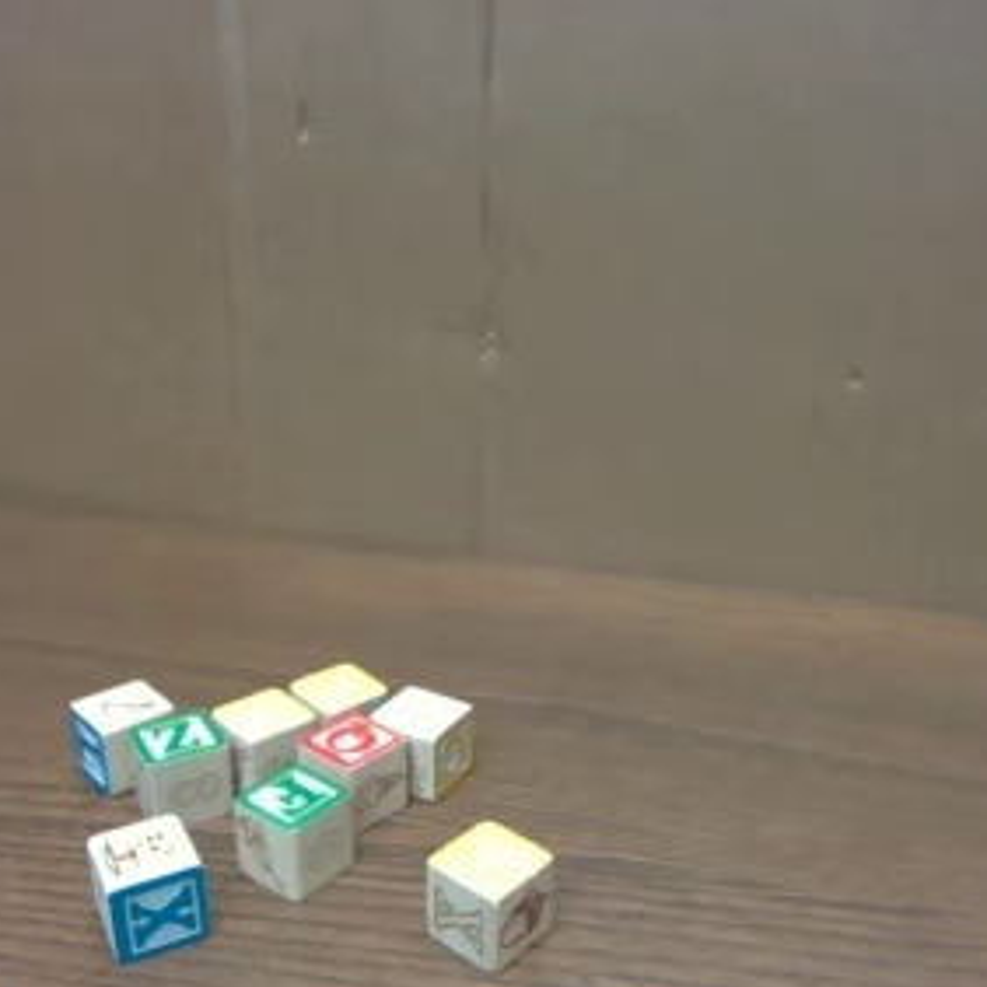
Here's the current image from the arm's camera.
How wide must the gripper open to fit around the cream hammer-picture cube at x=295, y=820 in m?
about 0.038 m
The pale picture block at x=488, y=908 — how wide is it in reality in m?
about 0.040 m
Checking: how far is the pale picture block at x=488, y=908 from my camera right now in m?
about 0.345 m
